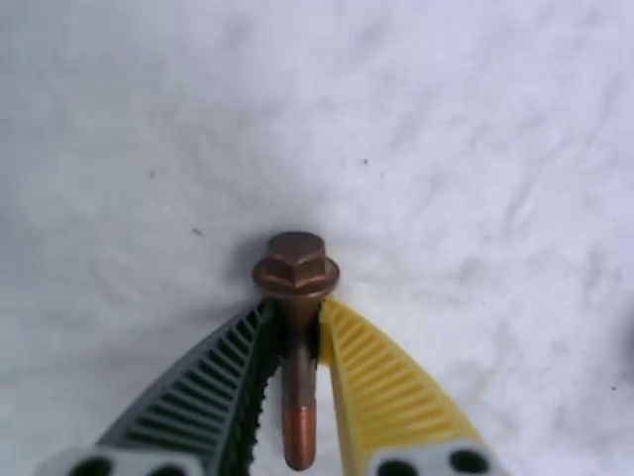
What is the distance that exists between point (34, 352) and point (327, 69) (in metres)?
0.10

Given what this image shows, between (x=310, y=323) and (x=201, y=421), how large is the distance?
0.125 feet

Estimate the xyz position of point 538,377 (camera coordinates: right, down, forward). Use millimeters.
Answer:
(69, 44, 140)

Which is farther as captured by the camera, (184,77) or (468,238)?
(468,238)

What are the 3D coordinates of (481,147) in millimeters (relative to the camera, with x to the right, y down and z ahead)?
(41, -22, 111)

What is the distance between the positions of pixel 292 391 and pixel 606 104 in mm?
108

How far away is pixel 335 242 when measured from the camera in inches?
4.53

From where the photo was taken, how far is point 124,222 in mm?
107

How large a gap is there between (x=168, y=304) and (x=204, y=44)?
0.209ft

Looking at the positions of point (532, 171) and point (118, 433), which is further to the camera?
point (532, 171)

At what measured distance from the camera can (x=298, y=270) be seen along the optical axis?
10.4 cm

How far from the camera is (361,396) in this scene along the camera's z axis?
3.59 inches

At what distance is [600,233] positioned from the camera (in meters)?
0.12

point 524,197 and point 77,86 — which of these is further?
point 524,197

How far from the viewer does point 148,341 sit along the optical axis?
119 mm

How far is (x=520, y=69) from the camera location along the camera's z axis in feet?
0.34

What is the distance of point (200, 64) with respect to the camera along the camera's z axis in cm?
9.6
